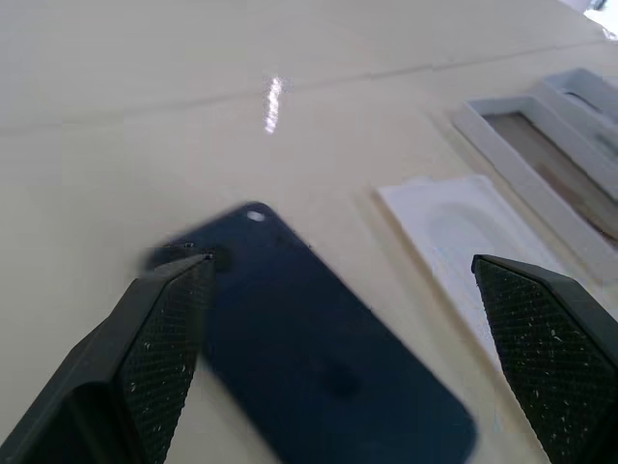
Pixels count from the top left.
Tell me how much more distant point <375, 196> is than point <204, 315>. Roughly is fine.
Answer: about 16 cm
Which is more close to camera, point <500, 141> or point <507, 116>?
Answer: point <500, 141>
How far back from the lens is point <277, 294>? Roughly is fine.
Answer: about 18 cm
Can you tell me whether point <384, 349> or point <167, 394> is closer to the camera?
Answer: point <167, 394>
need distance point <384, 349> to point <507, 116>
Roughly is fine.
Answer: about 29 cm
